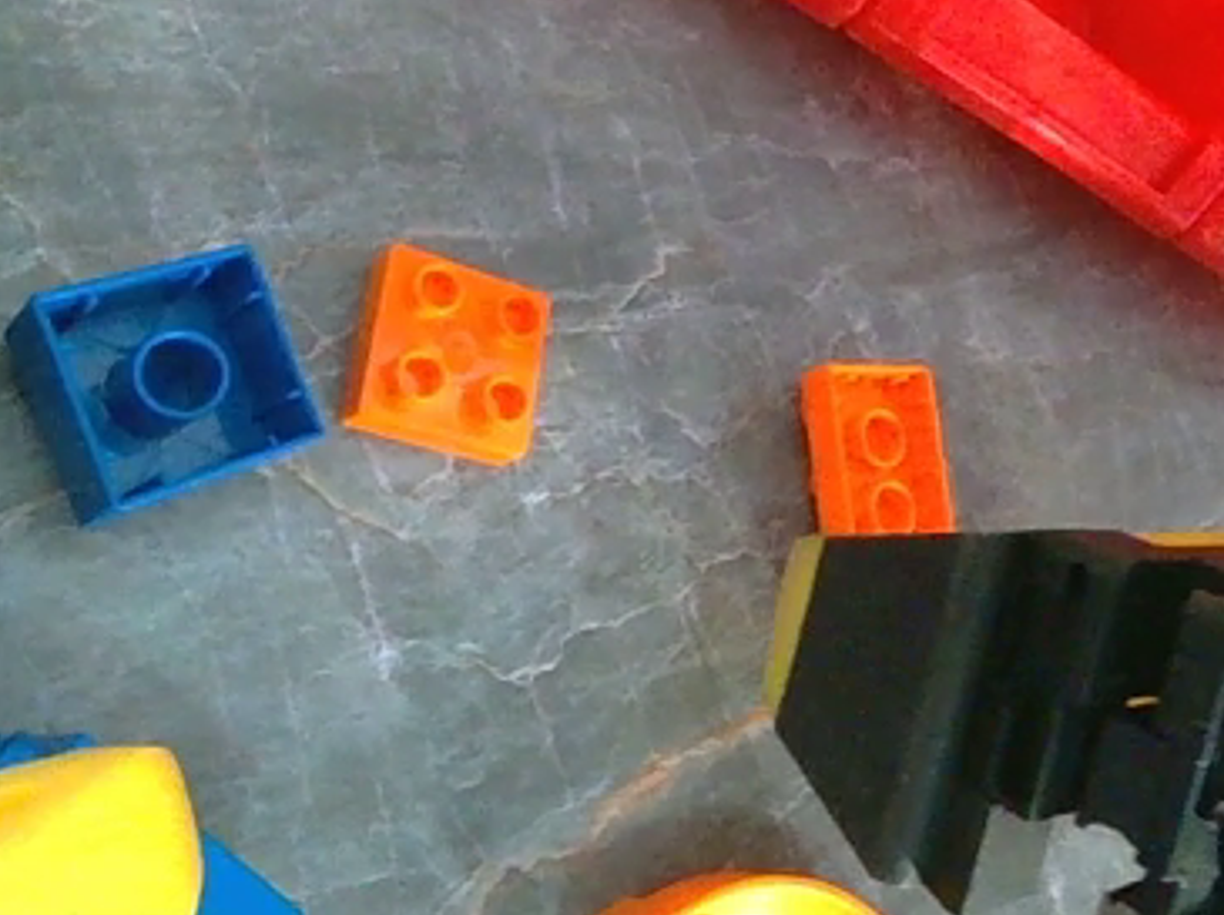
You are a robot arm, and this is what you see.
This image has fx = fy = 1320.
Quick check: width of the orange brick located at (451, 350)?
3.2 cm
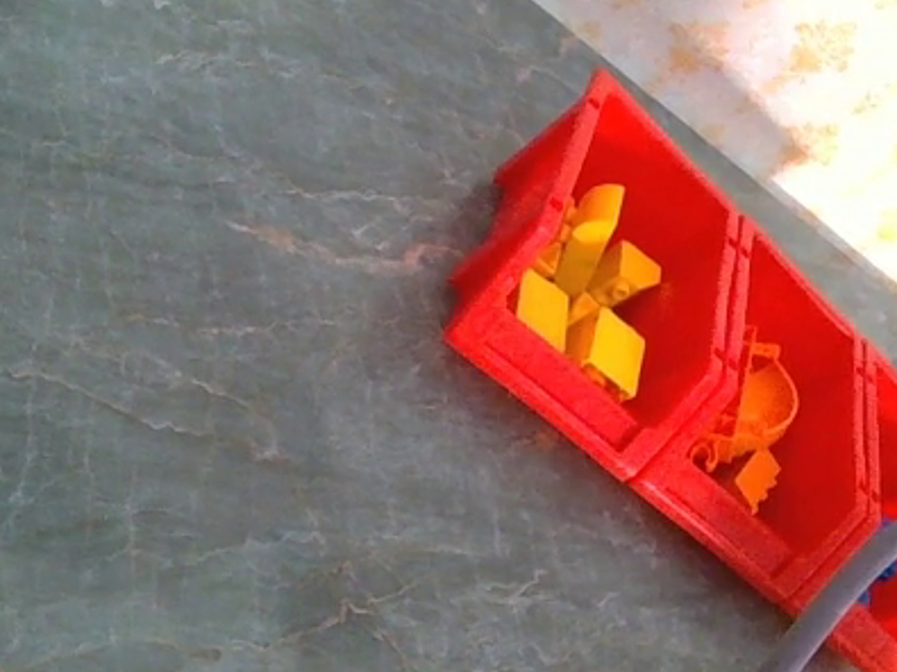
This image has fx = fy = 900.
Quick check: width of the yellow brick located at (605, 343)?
3.9 cm
